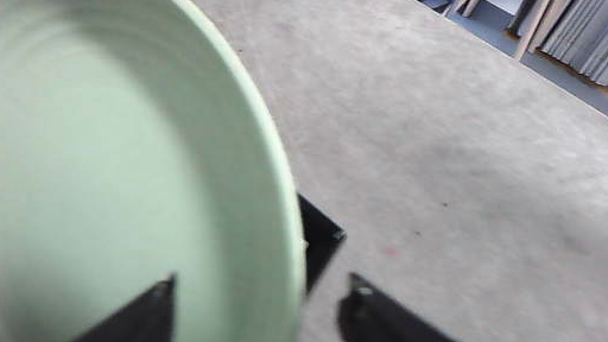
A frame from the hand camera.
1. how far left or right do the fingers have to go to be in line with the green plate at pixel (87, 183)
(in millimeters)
left: 73 mm
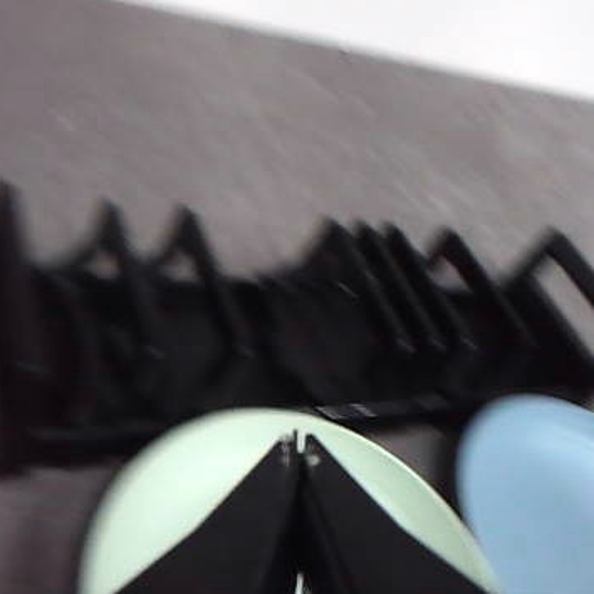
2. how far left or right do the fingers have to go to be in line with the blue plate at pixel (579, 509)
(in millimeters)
right: 174 mm
